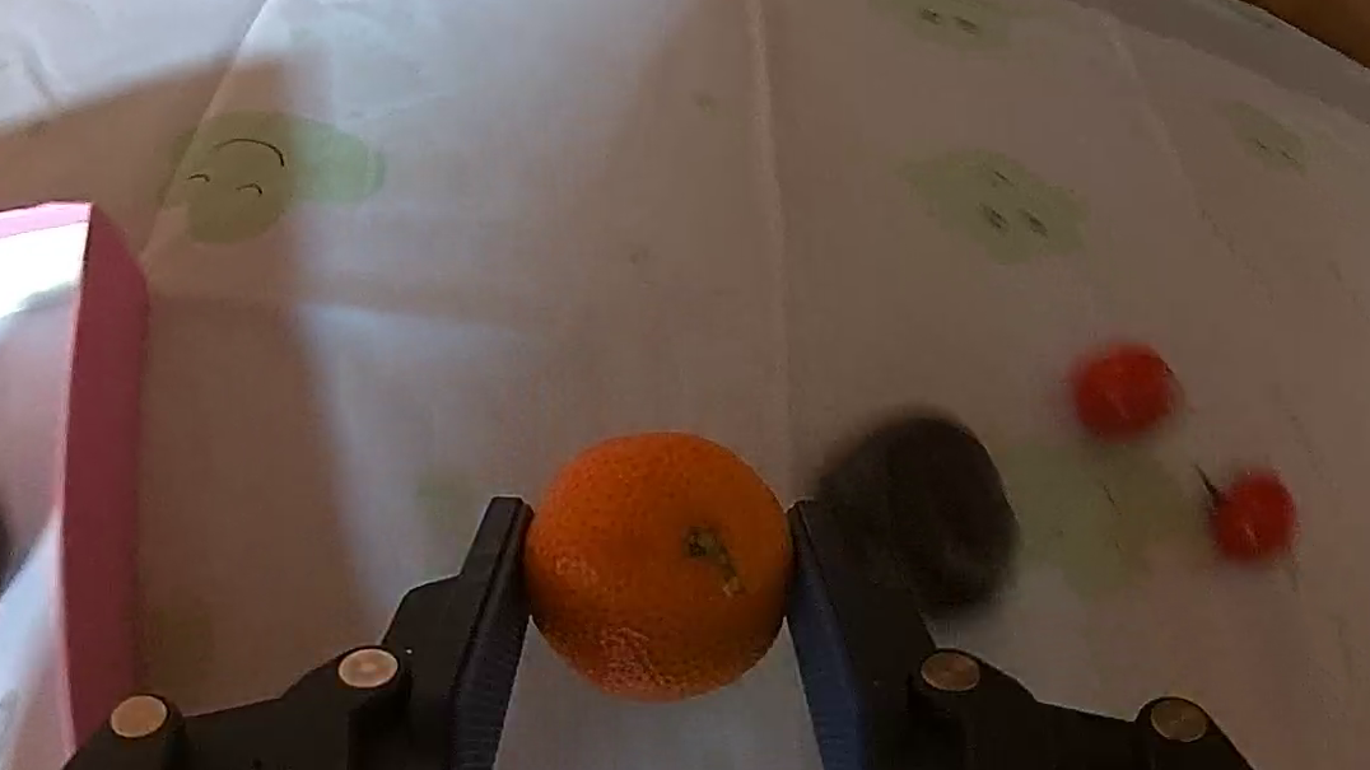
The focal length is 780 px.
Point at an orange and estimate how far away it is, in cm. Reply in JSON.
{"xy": [657, 542], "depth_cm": 9.2}
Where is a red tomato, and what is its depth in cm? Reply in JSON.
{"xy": [1123, 388], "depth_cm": 16.8}
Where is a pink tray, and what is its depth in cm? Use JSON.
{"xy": [41, 663], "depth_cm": 11.0}
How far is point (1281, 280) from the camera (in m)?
0.228
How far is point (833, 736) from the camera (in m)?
0.076
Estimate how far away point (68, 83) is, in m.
0.191
